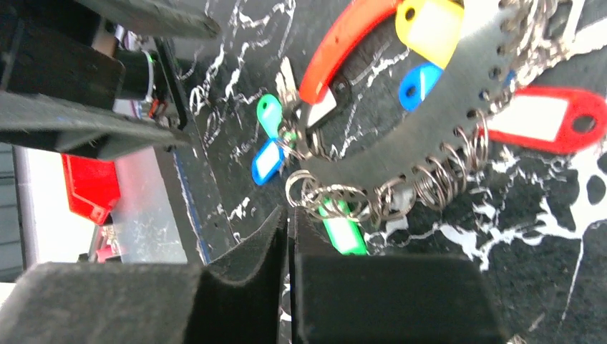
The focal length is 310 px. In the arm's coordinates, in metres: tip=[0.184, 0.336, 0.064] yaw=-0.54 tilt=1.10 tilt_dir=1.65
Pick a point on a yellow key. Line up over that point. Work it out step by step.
Yellow key: at (429, 18)
Where the gripper would land: (342, 203)
Offset right in the image ≈ 0.050 m
Offset up in the image ≈ 0.086 m
Image right, in the arm's axes = (cos(yaw), sin(yaw)) = (cos(-0.54), sin(-0.54)) = (0.858, -0.514)
Image up, in the arm's axes = (-sin(yaw), cos(yaw)) = (0.514, 0.858)
Move = offset right * image right + offset up * image up = 0.050 * (0.858, -0.514) + 0.086 * (0.514, 0.858) = (0.087, 0.048) m
New position = tip + move = (0.184, 0.336) + (0.087, 0.048) = (0.271, 0.384) m
Distance to move = sqrt(0.087^2 + 0.048^2) = 0.099 m
Lined up already (within 0.02 m)? 0.099 >= 0.02, so no
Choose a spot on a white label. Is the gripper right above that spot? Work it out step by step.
White label: at (532, 117)
Where the gripper would land: (342, 203)
Offset right in the image ≈ 0.087 m
Offset up in the image ≈ 0.040 m
Image right, in the arm's axes = (cos(yaw), sin(yaw)) = (cos(-0.54), sin(-0.54)) = (0.858, -0.514)
Image up, in the arm's axes = (-sin(yaw), cos(yaw)) = (0.514, 0.858)
Move = offset right * image right + offset up * image up = 0.087 * (0.858, -0.514) + 0.040 * (0.514, 0.858) = (0.095, -0.010) m
New position = tip + move = (0.184, 0.336) + (0.095, -0.010) = (0.279, 0.326) m
Distance to move = sqrt(0.095^2 + (-0.010)^2) = 0.096 m
Lined up (within 0.02 m)? 0.096 >= 0.02, so no
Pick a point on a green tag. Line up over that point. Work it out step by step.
Green tag: at (268, 105)
Where the gripper would land: (342, 203)
Offset right in the image ≈ -0.075 m
Offset up in the image ≈ 0.065 m
Image right, in the arm's axes = (cos(yaw), sin(yaw)) = (cos(-0.54), sin(-0.54)) = (0.858, -0.514)
Image up, in the arm's axes = (-sin(yaw), cos(yaw)) = (0.514, 0.858)
Move = offset right * image right + offset up * image up = -0.075 * (0.858, -0.514) + 0.065 * (0.514, 0.858) = (-0.031, 0.094) m
New position = tip + move = (0.184, 0.336) + (-0.031, 0.094) = (0.153, 0.430) m
Distance to move = sqrt((-0.031)^2 + 0.094^2) = 0.099 m
Lined up already (within 0.02 m)? 0.099 >= 0.02, so no
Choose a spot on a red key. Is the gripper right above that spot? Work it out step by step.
Red key: at (550, 121)
Where the gripper would land: (342, 203)
Offset right in the image ≈ 0.093 m
Offset up in the image ≈ 0.038 m
Image right, in the arm's axes = (cos(yaw), sin(yaw)) = (cos(-0.54), sin(-0.54)) = (0.858, -0.514)
Image up, in the arm's axes = (-sin(yaw), cos(yaw)) = (0.514, 0.858)
Move = offset right * image right + offset up * image up = 0.093 * (0.858, -0.514) + 0.038 * (0.514, 0.858) = (0.099, -0.015) m
New position = tip + move = (0.184, 0.336) + (0.099, -0.015) = (0.283, 0.321) m
Distance to move = sqrt(0.099^2 + (-0.015)^2) = 0.100 m
Lined up (within 0.02 m)? 0.100 >= 0.02, so no
